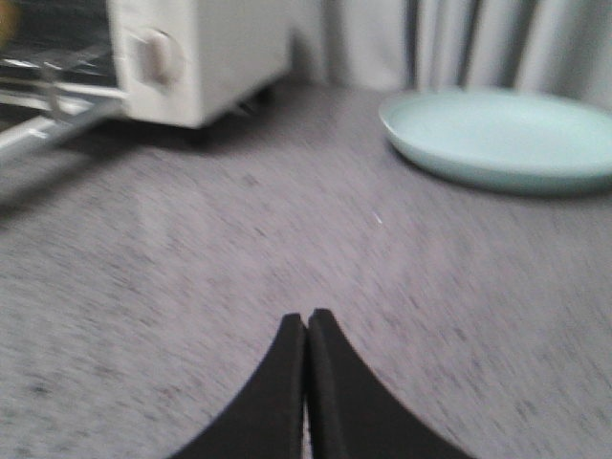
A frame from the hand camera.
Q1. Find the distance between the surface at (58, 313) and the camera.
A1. The depth of the surface at (58, 313) is 219 millimetres.

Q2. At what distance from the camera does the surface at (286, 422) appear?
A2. The distance between the lens and the surface at (286, 422) is 69 millimetres.

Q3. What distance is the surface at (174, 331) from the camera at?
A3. From where the picture was taken, the surface at (174, 331) is about 211 millimetres away.

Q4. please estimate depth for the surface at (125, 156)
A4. Relative to the camera, the surface at (125, 156) sits at a depth of 375 millimetres.

